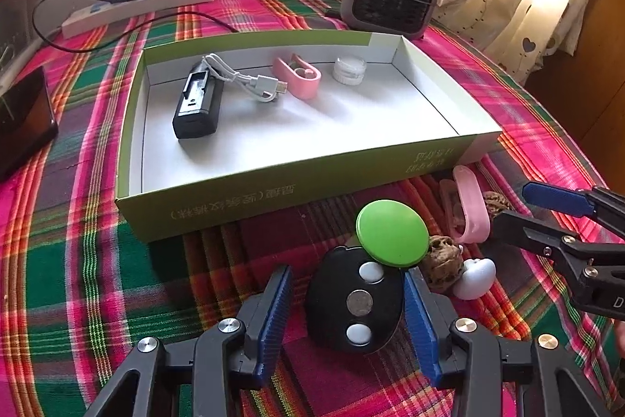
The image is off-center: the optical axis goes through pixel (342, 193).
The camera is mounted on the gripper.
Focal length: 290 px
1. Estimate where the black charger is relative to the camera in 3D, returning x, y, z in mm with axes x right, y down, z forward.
(-86, -54, 147)
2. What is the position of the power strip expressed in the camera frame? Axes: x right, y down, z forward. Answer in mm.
(-290, -274, 260)
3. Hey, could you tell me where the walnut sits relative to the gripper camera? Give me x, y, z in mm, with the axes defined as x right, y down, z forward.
(44, 29, 122)
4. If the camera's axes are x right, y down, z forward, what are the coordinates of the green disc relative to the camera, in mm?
(20, 15, 119)
